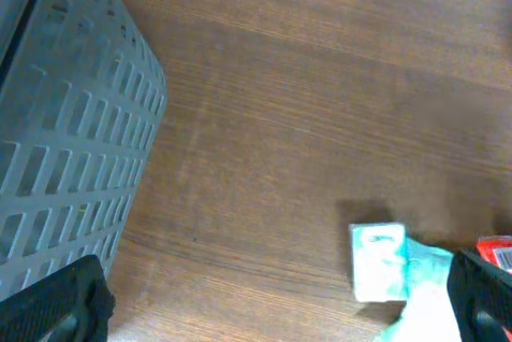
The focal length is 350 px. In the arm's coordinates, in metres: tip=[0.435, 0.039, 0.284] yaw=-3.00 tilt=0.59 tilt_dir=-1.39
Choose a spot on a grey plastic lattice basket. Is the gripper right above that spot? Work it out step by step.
Grey plastic lattice basket: at (35, 207)
Spot straight below the gripper: (283, 214)
Gap right in the picture ≈ -0.143 m
Gap up in the picture ≈ 0.012 m
Picture right, in the arm's axes = (cos(yaw), sin(yaw)) = (cos(-3.00), sin(-3.00)) = (-0.990, -0.141)
Picture up, in the arm's axes = (-sin(yaw), cos(yaw)) = (0.141, -0.990)
Move = gap right × picture right + gap up × picture up = -0.143 × (-0.990, -0.141) + 0.012 × (0.141, -0.990) = (0.143, 0.008) m
New position = tip + move = (0.435, 0.039) + (0.143, 0.008) = (0.578, 0.047) m
Length of the move = √(0.143² + 0.008²) = 0.143 m
Lined up (within 0.02 m)? 0.143 ≥ 0.02, so no
